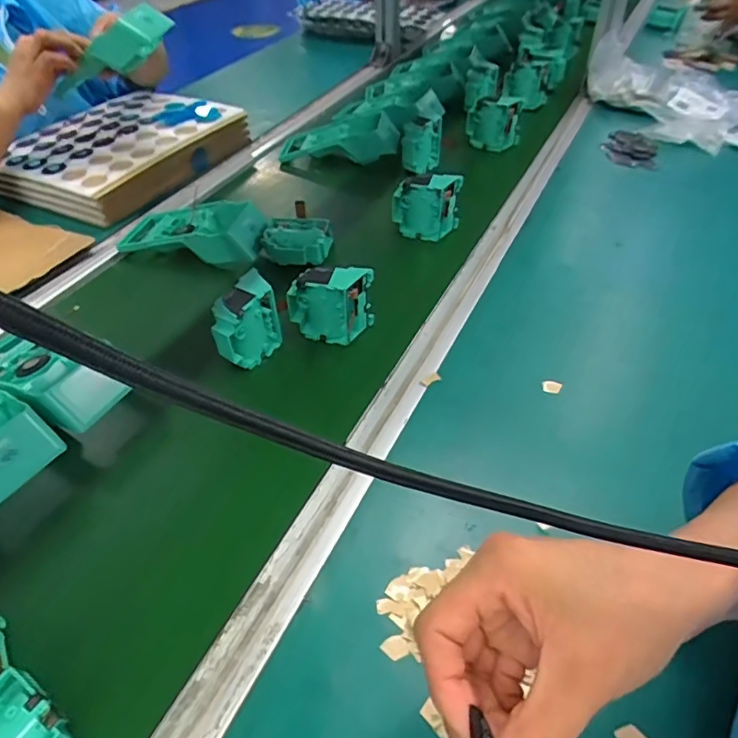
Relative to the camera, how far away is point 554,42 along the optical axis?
109.2 centimetres

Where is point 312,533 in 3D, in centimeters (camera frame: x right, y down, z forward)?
(-4.4, 12.7, 42.8)

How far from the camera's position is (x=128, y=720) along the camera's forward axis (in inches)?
14.38

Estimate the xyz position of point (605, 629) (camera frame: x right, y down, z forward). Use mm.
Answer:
(86, 95, 204)

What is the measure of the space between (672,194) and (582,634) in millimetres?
1011

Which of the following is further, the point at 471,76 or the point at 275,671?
the point at 471,76

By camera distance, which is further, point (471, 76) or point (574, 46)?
point (574, 46)

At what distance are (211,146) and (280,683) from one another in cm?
75.3

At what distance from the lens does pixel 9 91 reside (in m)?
0.708

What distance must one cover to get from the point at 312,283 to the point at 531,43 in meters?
0.894

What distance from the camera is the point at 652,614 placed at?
20.5cm

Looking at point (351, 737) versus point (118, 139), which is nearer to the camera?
point (351, 737)

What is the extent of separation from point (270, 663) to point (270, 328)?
312mm

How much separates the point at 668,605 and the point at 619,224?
974mm

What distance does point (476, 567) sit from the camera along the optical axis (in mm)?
222

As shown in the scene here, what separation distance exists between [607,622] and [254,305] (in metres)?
0.404

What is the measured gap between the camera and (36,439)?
1.505 ft

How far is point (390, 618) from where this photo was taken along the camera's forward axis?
1.250ft

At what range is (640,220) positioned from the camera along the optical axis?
1.060 meters

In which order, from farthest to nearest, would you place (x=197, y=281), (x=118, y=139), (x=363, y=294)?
(x=118, y=139)
(x=197, y=281)
(x=363, y=294)

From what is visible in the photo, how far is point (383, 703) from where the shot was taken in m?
0.352

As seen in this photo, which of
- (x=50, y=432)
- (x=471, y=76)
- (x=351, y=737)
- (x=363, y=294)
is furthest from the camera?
(x=471, y=76)

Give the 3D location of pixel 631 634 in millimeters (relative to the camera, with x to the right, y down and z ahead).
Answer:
(96, 97, 204)
